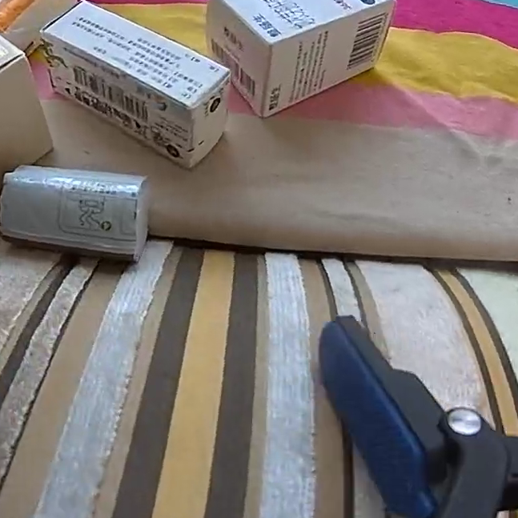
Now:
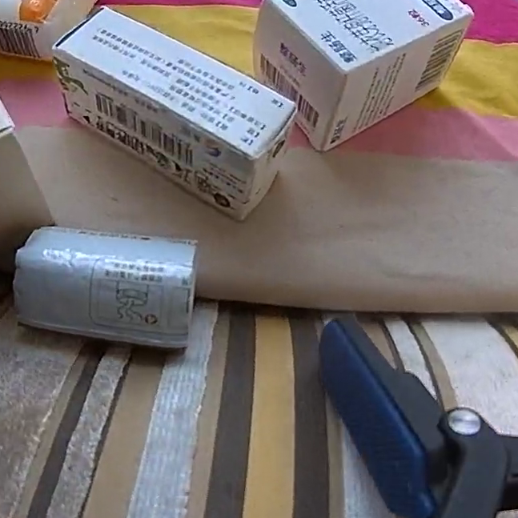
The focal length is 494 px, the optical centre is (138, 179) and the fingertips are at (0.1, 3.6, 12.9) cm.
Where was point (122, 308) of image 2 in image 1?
[84, 216]
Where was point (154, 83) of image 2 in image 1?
[118, 56]
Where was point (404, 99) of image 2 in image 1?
[338, 75]
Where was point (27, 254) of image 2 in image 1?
[13, 175]
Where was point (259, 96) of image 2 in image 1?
[199, 64]
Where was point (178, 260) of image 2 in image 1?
[129, 182]
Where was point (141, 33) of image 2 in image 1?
[111, 19]
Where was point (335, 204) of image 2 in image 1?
[272, 158]
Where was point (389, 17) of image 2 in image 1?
[316, 3]
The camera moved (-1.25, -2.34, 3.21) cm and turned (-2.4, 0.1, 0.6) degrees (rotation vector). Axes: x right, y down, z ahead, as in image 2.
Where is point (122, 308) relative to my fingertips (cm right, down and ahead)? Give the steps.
Match in image 1: (84, 216)
Lens distortion: small
With the camera's turn undone = (84, 216) rotated by (2.4, -0.1, -0.6) degrees = (84, 196)
Parallax in y = 196 - 308 = -112 px
Pixels from centre = 196 - 179 = 17 px
Depth = (focal length * move down - pixels from centre * move ahead) / parallax = (494 * (-2.34) - 17 * 3.21) / (-112) = (-1155.96 - 54.57) / (-112) = -1210.53 / (-112) = 10.8 cm
Right of the camera = (x - centre x) * depth / focal length = (122 - 138) * 10.8 / 494 = -0.3 cm
Down from the camera = (y - centre y) * depth / focal length = (308 - 179) * 10.8 / 494 = 2.8 cm
From the fingertips = (right, down, depth) - fingertips = (-0.3, 2.8, 10.8) - (0.1, 3.6, 12.9) = (-0.4, -0.8, -2.1) cm
Between the fingers? maybe
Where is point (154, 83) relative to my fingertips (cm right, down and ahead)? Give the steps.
Match in image 1: (118, 56)
Lens distortion: small
With the camera's turn undone = (118, 56) rotated by (2.4, -0.1, -0.6) degrees = (115, 34)
Parallax in y = 34 - 83 = -49 px
Pixels from centre = 34 - 179 = -145 px
Depth = (focal length * move down - pixels from centre * move ahead) / parallax = (494 * (-2.34) - (-145) * 3.21) / (-49) = (-1155.96 - (-465.45)) / (-49) = -690.51 / (-49) = 14.1 cm
Right of the camera = (x - centre x) * depth / focal length = (154 - 138) * 14.1 / 494 = 0.5 cm
Down from the camera = (y - centre y) * depth / focal length = (83 - 179) * 14.1 / 494 = -2.7 cm
From the fingertips = (right, down, depth) - fingertips = (0.5, -2.7, 14.1) - (0.1, 3.6, 12.9) = (0.4, -6.3, 1.2) cm
Between the fingers? no
